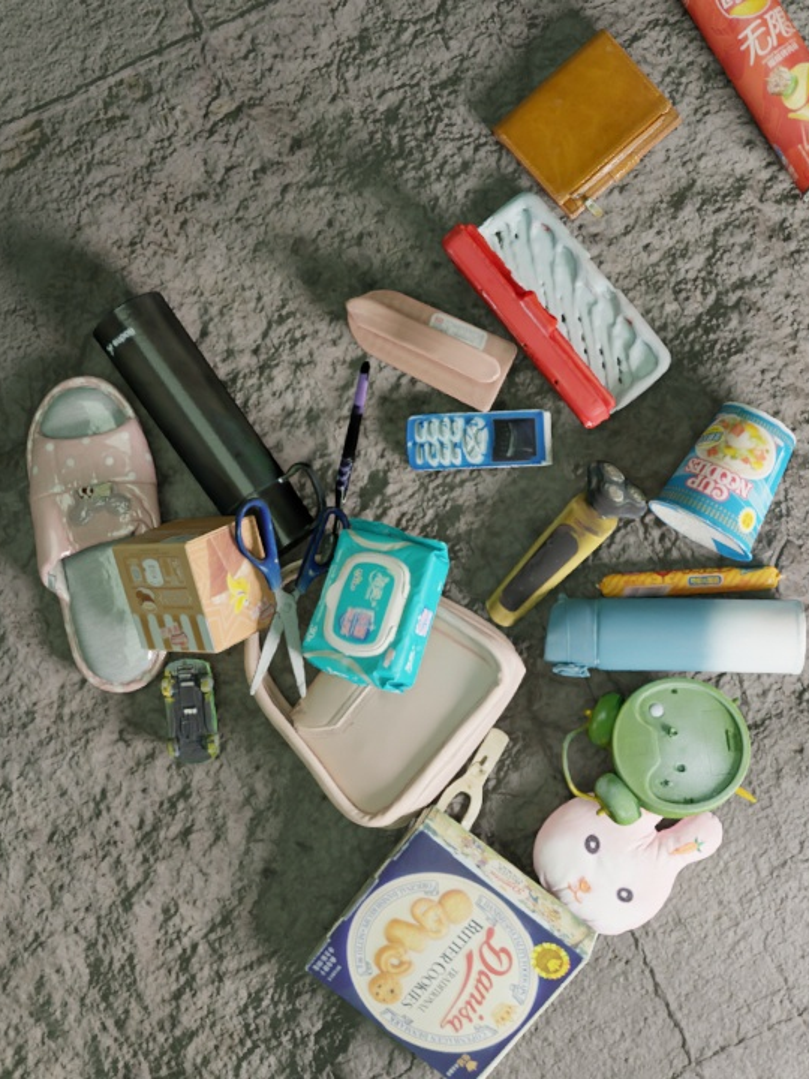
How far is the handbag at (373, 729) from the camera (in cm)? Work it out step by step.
Edge pixels: (309, 772), (495, 626)
True size parallel to the image plane ≈ 20.1 cm
Size in pixels = √((495 − 309)² + (772 − 626)²) = 236 px
Focal length ≈ 1370 px
Depth = focal length × true size ÷ size in pixels = 1370 × 20.1 ÷ 236 = 116.7 cm
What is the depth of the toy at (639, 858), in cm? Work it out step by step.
Edge pixels: (533, 844), (721, 844)
True size parallel to the image plane ≈ 16.2 cm
Size in pixels = 721 − 533 = 188 px
Depth = focal length × true size ÷ size in pixels = 1370 × 16.2 ÷ 188 = 118.1 cm
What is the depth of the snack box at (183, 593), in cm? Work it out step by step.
Edge pixels: (166, 523), (220, 652)
True size parallel to the image plane ≈ 11.6 cm
Size in pixels = √((220 − 166)² + (652 − 523)²) = 140 px
Depth = focal length × true size ÷ size in pixels = 1370 × 11.6 ÷ 140 = 113.5 cm
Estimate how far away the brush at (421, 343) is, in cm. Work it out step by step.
Edge pixels: (346, 307), (504, 380)
True size parallel to the image plane ≈ 14.7 cm
Size in pixels = √((504 − 346)² + (380 − 307)²) = 174 px
Depth = focal length × true size ÷ size in pixels = 1370 × 14.7 ÷ 174 = 115.7 cm
